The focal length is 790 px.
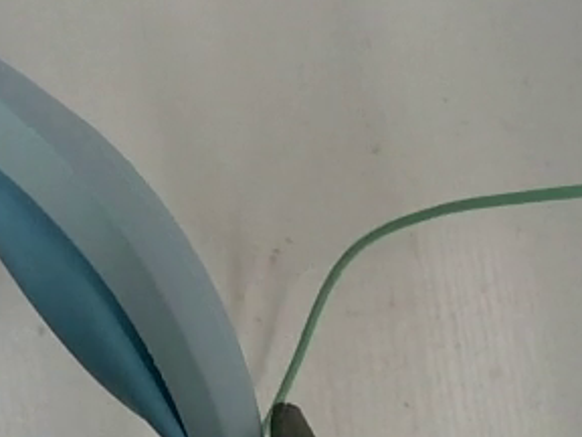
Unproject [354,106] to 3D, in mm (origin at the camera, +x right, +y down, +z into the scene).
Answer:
(24, -41, 305)

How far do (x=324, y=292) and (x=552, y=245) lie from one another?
0.09m

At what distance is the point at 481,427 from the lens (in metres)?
0.30

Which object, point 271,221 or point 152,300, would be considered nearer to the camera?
point 152,300

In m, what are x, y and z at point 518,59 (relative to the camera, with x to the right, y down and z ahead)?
(0.089, -0.061, 0.322)

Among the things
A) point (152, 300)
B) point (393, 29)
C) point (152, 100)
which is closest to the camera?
point (152, 300)

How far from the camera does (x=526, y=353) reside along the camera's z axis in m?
0.30

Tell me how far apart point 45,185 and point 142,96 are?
7.66 inches

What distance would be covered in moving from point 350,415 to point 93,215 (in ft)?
0.68

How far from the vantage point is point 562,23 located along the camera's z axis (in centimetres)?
32.8

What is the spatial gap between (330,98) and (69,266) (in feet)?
0.69

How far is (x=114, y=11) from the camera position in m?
0.29

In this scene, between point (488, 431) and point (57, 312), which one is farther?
point (488, 431)

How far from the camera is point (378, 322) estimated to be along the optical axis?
295mm

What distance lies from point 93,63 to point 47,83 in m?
0.02

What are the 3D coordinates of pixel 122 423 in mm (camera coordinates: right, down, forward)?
(-59, 72, 270)

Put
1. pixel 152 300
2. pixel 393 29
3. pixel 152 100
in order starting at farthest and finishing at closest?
pixel 393 29 → pixel 152 100 → pixel 152 300

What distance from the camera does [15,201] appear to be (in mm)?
103

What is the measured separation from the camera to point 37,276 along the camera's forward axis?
0.10 meters

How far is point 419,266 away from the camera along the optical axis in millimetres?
301

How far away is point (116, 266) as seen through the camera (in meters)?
0.10

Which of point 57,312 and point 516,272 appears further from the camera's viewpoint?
point 516,272

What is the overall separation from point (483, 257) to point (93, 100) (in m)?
0.16
